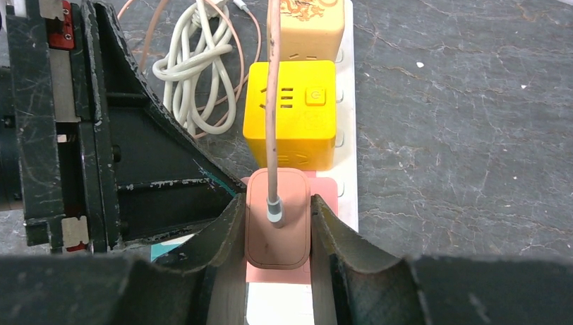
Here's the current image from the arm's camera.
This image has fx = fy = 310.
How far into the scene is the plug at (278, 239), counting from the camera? Approximately 123 millimetres
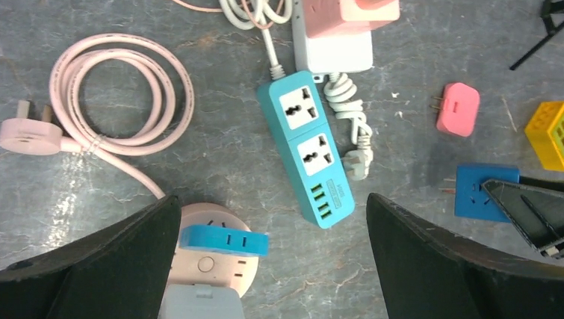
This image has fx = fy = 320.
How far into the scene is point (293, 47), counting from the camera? Approximately 328 millimetres
